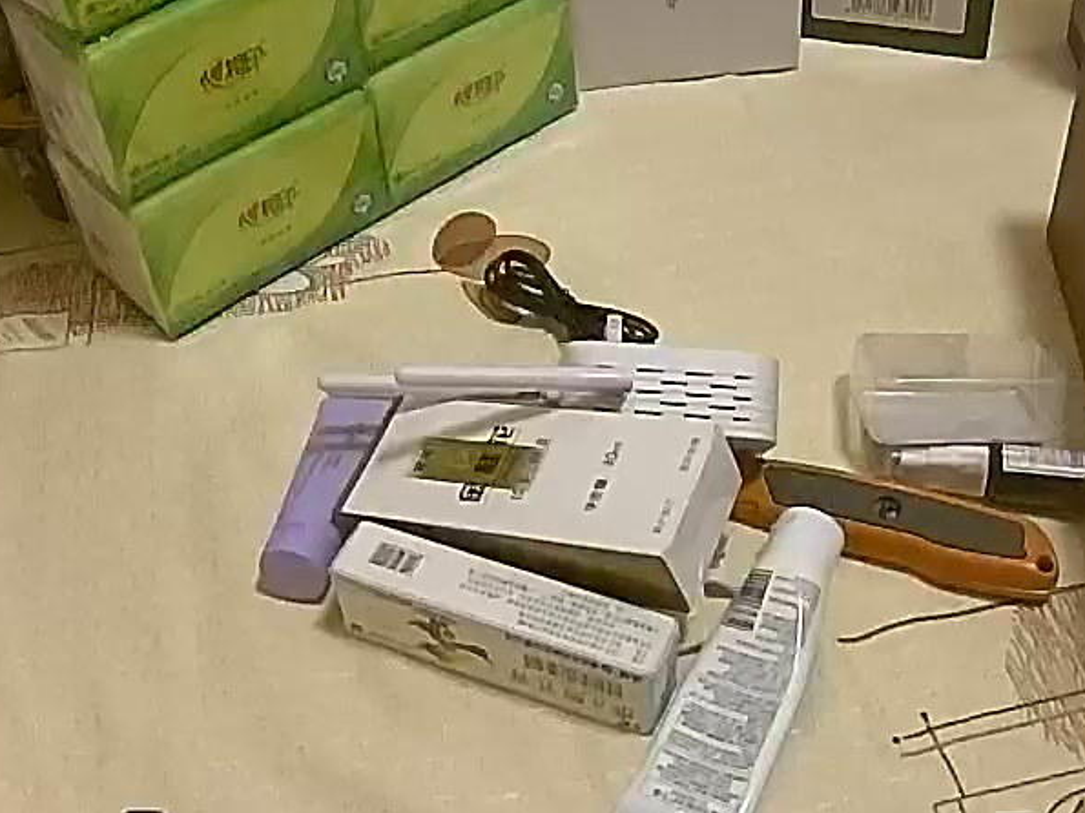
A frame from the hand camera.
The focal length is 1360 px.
- If this image were a map with north pointing up, which of the squeeze tube or the white router would lie further north?
- the white router
- To push the squeeze tube off the nearer of the photo's left and right edges, which side of it do I poke, right or left?
- left
